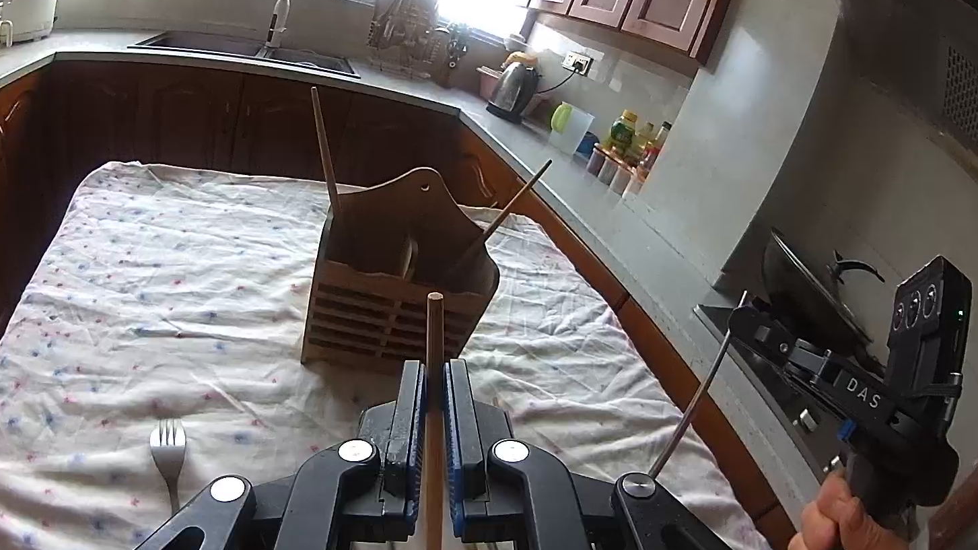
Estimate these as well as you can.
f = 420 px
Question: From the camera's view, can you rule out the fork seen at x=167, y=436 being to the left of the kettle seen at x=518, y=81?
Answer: No

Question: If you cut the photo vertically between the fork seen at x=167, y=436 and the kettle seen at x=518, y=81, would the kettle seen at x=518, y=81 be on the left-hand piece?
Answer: No

